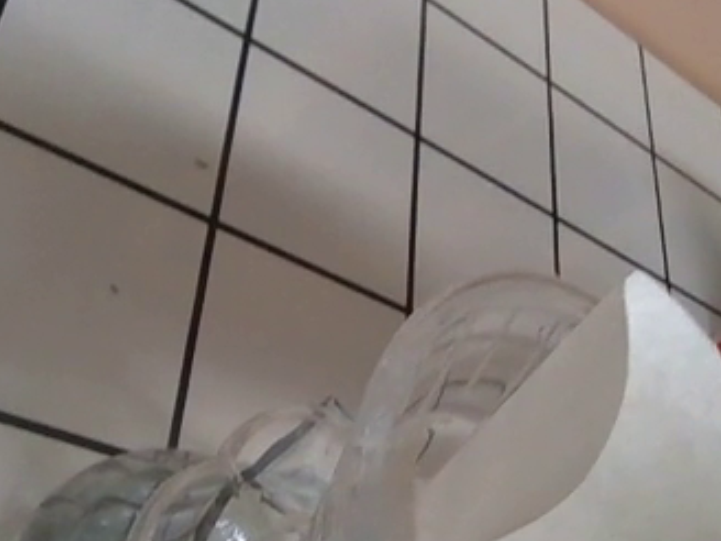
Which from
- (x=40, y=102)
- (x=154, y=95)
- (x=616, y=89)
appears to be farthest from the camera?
(x=616, y=89)

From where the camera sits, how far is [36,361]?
0.886 feet

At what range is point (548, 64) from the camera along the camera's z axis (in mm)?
551

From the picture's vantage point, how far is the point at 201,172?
1.127 feet

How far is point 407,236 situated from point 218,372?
0.426ft

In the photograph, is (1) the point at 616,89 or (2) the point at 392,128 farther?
(1) the point at 616,89

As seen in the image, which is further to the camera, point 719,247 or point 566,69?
point 719,247

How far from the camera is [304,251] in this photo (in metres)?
0.362

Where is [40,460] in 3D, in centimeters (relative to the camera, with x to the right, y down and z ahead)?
(-9.9, 5.9, 25.8)

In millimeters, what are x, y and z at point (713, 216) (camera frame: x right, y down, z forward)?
(239, -36, 612)

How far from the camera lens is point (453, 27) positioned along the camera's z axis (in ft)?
1.635

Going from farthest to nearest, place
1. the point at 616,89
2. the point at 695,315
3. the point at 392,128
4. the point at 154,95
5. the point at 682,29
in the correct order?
the point at 682,29, the point at 616,89, the point at 695,315, the point at 392,128, the point at 154,95

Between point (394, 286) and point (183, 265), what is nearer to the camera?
point (183, 265)

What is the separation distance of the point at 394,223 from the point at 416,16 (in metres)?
0.139

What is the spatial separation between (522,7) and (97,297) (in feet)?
1.201

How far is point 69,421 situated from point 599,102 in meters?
0.417

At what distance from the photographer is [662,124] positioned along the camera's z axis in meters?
0.617

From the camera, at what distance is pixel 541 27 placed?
56.2 centimetres

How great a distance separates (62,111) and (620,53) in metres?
0.427

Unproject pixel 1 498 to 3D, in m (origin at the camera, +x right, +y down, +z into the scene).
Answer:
(-0.106, 0.067, 0.246)

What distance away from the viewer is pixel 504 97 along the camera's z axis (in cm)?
50.3

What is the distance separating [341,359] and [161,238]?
8.8cm

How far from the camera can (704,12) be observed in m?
0.622
